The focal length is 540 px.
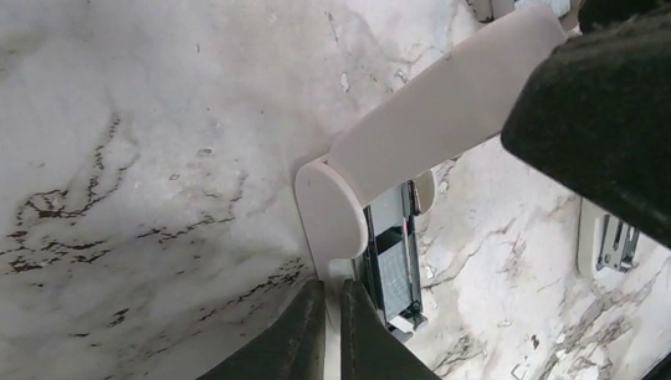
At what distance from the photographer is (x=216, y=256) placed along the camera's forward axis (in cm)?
13.1

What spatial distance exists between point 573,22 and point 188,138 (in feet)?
0.472

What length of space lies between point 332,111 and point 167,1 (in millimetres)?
49

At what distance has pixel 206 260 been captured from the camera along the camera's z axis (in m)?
0.129

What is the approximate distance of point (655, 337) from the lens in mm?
353

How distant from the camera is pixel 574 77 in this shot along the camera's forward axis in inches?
2.15

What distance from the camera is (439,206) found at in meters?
0.179

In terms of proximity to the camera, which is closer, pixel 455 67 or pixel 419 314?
pixel 455 67

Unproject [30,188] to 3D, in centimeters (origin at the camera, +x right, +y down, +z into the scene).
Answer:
(-5.7, 0.0, 10.3)

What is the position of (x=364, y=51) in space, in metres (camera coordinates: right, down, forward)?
(0.008, -0.037, 0.147)

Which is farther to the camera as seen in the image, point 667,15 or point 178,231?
point 178,231

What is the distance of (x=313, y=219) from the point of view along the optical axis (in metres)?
0.139

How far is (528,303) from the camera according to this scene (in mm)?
232

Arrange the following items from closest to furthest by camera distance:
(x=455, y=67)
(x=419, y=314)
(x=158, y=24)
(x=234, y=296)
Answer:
(x=455, y=67) < (x=158, y=24) < (x=234, y=296) < (x=419, y=314)

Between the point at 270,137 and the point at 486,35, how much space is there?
6.3 centimetres

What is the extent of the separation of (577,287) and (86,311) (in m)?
0.226

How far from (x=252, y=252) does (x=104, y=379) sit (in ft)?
0.144

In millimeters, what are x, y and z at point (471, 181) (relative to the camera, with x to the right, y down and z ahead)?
(48, -3, 188)

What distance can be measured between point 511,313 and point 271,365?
16.5 centimetres

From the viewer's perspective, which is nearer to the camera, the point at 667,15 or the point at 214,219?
the point at 667,15

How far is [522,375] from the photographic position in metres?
0.243

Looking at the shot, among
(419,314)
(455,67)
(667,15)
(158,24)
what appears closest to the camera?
(667,15)

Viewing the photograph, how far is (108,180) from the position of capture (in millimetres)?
112
